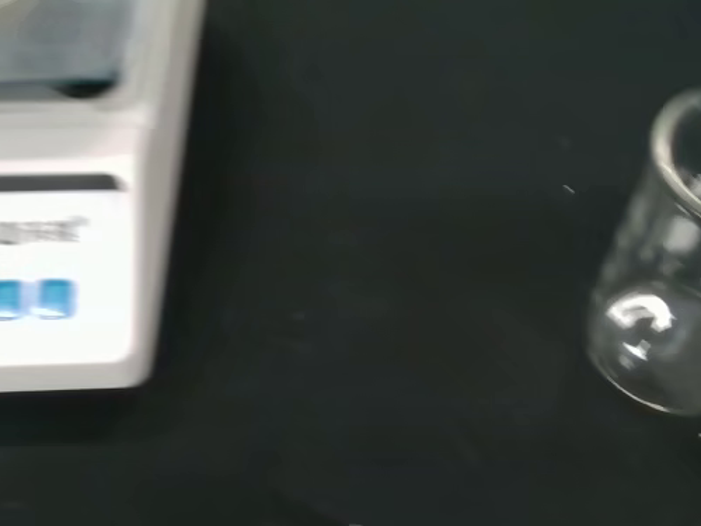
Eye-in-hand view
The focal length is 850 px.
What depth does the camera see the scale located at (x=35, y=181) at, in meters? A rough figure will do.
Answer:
0.28 m
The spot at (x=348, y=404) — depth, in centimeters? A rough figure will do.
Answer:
30 cm
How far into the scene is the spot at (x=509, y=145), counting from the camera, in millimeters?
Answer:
386 mm
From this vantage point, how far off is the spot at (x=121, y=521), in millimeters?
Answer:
269 mm
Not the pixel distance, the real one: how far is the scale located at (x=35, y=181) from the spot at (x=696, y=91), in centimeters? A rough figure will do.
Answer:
30 cm
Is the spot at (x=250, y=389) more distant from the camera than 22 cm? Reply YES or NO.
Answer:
YES
